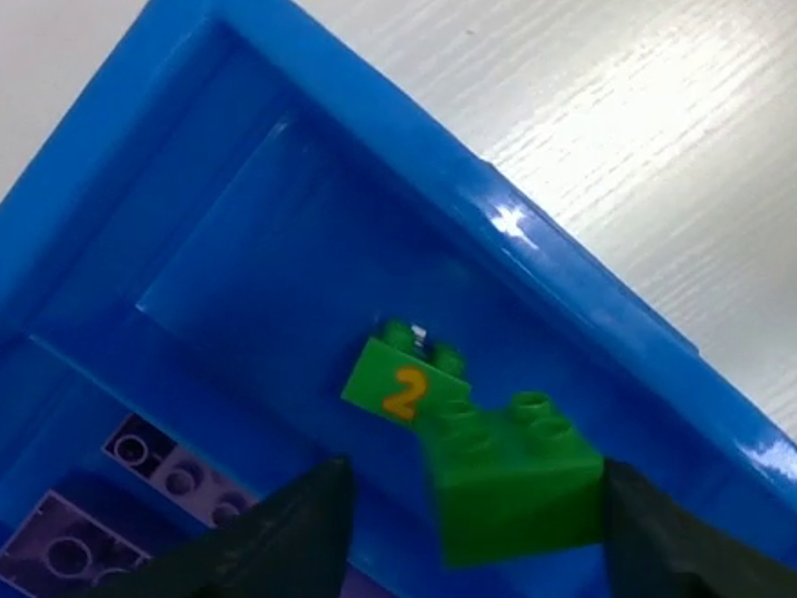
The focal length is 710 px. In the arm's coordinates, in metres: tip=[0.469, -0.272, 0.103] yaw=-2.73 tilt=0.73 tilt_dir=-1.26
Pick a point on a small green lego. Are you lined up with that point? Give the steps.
Small green lego: pixel (517, 475)
Spot straight below the gripper: (473, 473)
Offset right in the picture ≈ 0.007 m
Offset up in the picture ≈ 0.002 m
Picture right, in the arm's axes = (cos(yaw), sin(yaw)) = (cos(-2.73), sin(-2.73)) = (-0.916, -0.400)
Picture up, in the arm's axes = (-sin(yaw), cos(yaw)) = (0.400, -0.916)
Move = offset right × picture right + offset up × picture up = 0.007 × (-0.916, -0.400) + 0.002 × (0.400, -0.916) = (-0.006, -0.005) m
New position = tip + move = (0.469, -0.272) + (-0.006, -0.005) = (0.463, -0.277) m
Distance to move = √((-0.006)² + (-0.005)²) = 0.008 m
Lined up (within 0.02 m)? 0.008 < 0.02, so yes
